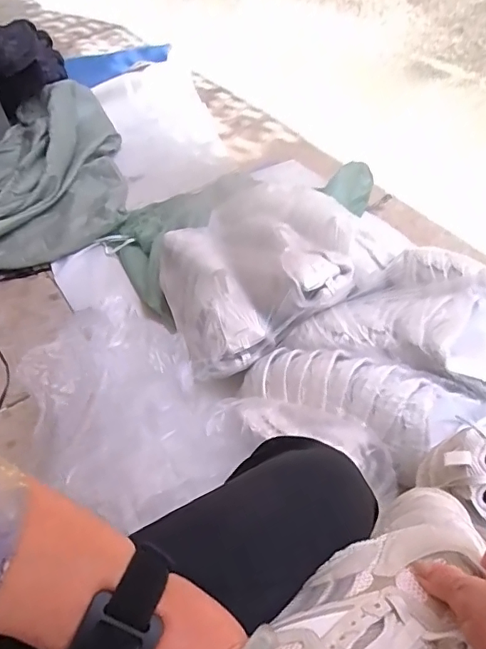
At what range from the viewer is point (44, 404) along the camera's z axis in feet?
2.413

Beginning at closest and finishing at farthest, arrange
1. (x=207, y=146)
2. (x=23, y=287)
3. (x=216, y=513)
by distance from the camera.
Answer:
(x=216, y=513)
(x=23, y=287)
(x=207, y=146)

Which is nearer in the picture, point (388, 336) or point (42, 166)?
point (388, 336)

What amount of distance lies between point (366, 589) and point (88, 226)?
111.2 centimetres

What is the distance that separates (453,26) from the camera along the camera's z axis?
2.105 m

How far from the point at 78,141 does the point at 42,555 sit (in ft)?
4.814

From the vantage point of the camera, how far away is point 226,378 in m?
0.901

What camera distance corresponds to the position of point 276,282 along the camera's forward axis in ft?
2.871

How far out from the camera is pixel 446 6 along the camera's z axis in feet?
7.550

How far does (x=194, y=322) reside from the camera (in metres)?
0.924

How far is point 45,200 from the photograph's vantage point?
135.0cm

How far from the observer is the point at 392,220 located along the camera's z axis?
126.2 centimetres

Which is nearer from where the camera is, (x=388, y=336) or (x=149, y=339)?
(x=388, y=336)

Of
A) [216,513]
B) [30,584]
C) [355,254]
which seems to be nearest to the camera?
[30,584]

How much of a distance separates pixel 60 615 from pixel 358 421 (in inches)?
23.04

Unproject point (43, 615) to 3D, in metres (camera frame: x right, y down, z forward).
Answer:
(-0.091, 0.133, 0.225)

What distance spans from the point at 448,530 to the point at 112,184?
1.364 meters

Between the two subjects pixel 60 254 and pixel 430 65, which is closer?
pixel 60 254

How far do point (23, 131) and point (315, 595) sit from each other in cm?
164.0

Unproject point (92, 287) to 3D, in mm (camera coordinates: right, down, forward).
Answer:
(-375, -92, 1234)

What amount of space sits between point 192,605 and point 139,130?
63.44 inches

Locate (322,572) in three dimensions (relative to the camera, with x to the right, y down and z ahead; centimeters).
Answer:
(6.0, 18.7, 37.2)

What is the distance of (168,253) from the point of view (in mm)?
1000
